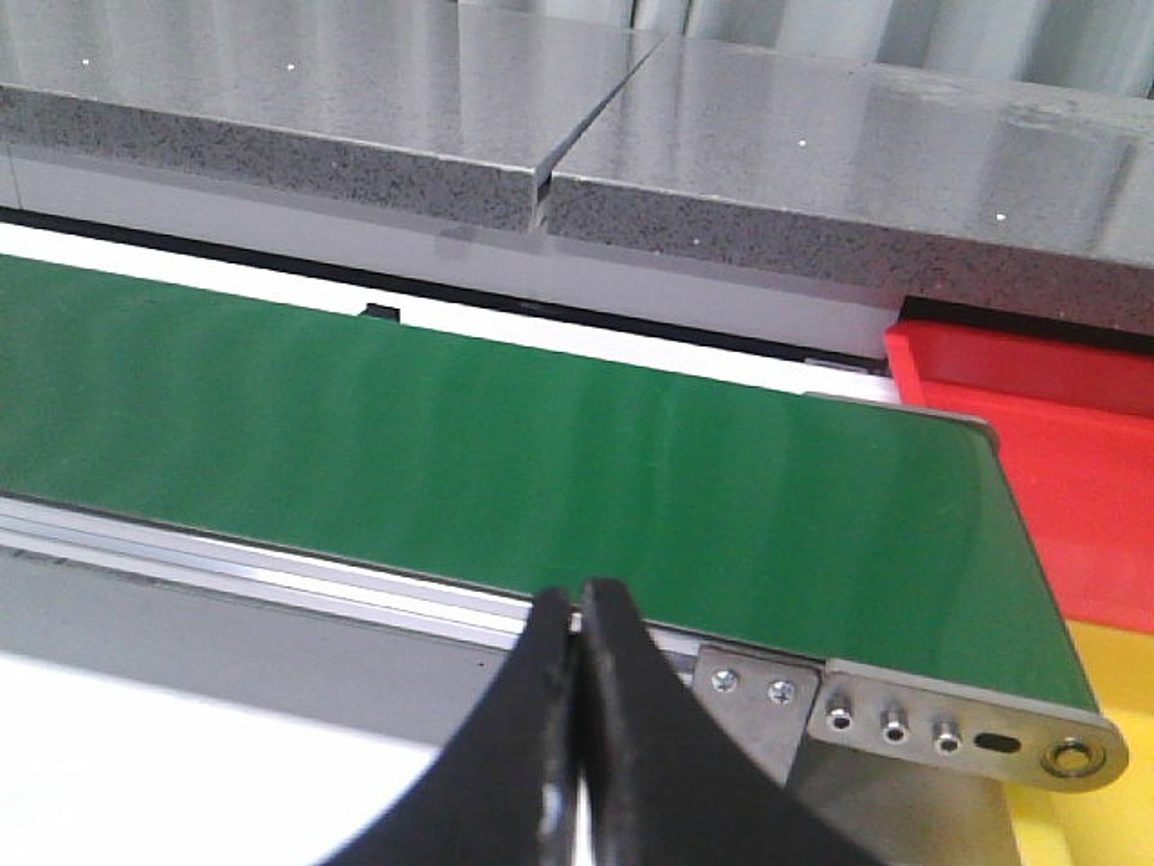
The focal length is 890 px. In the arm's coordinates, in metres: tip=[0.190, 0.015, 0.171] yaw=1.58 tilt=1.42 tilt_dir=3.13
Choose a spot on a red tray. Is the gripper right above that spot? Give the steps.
Red tray: pixel (1026, 450)
Spot straight below the gripper: below the picture
Error right in the picture ≈ 0.256 m
Error up in the picture ≈ 0.327 m
Picture right, in the arm's axes = (cos(yaw), sin(yaw)) = (cos(1.58), sin(1.58)) = (-0.009, 1.000)
Picture up, in the arm's axes = (-sin(yaw), cos(yaw)) = (-1.000, -0.009)
Move = error right × picture right + error up × picture up = 0.256 × (-0.009, 1.000) + 0.327 × (-1.000, -0.009) = (-0.329, 0.253) m
Target = tip + move = (0.190, 0.015) + (-0.329, 0.253) = (-0.139, 0.268) m
Distance to move = √((-0.329)² + 0.253²) = 0.415 m
Lined up (within 0.02 m)? 0.415 ≥ 0.02, so no
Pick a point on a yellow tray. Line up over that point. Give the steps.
Yellow tray: pixel (1099, 821)
Spot straight below the gripper: below the picture
Error right in the picture ≈ 0.181 m
Error up in the picture ≈ 0.102 m
Picture right, in the arm's axes = (cos(yaw), sin(yaw)) = (cos(1.58), sin(1.58)) = (-0.009, 1.000)
Picture up, in the arm's axes = (-sin(yaw), cos(yaw)) = (-1.000, -0.009)
Move = error right × picture right + error up × picture up = 0.181 × (-0.009, 1.000) + 0.102 × (-1.000, -0.009) = (-0.104, 0.180) m
Target = tip + move = (0.190, 0.015) + (-0.104, 0.180) = (0.086, 0.195) m
Distance to move = √((-0.104)² + 0.180²) = 0.208 m
Lined up before moving (within 0.02 m)? 0.208 ≥ 0.02, so no
